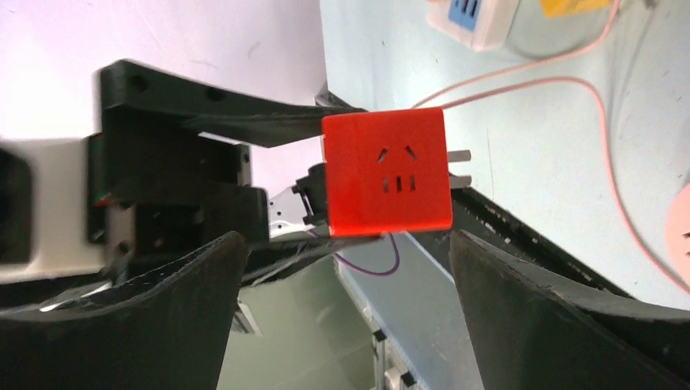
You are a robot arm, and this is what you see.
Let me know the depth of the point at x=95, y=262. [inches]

I'd say 5.8 in.

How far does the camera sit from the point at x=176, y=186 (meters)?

Approximately 0.172 m.

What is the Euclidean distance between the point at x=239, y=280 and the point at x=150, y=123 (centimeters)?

About 8.8 cm.

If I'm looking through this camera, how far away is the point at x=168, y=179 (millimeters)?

169 mm.

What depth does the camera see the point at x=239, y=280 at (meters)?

Around 0.141 m.

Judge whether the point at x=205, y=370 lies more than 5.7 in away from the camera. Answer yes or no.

No

